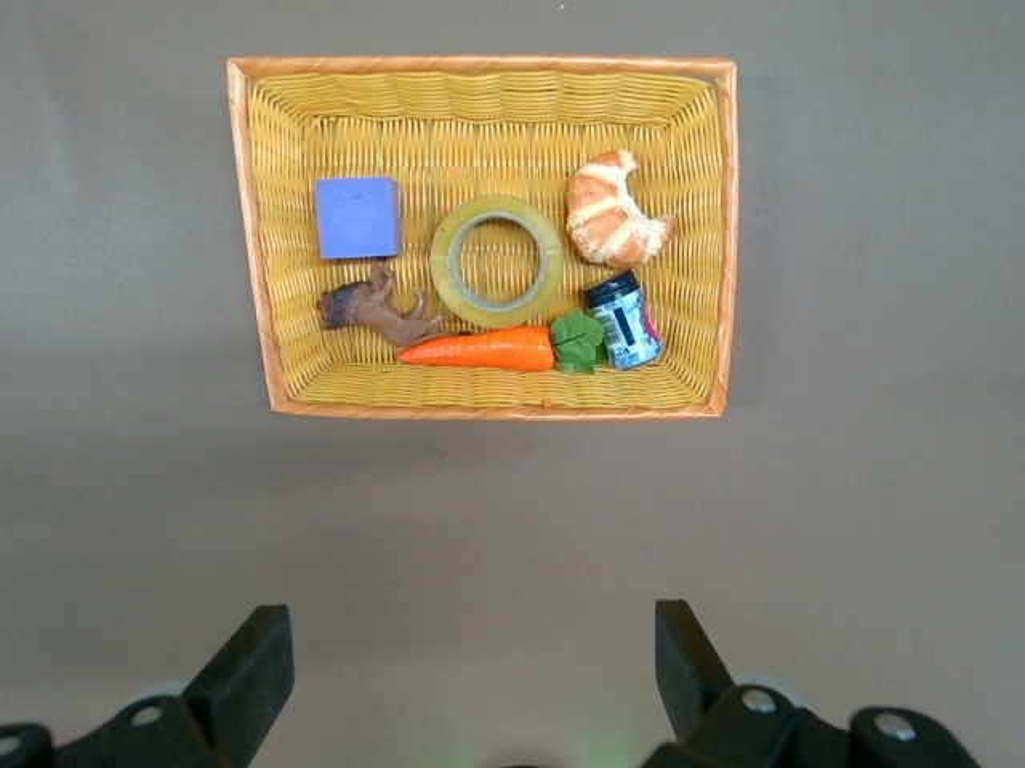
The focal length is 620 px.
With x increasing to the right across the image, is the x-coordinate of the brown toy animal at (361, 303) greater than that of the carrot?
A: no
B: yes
A
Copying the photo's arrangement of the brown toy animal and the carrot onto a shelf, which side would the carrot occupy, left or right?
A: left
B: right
B
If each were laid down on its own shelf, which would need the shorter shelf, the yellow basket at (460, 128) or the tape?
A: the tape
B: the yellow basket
A
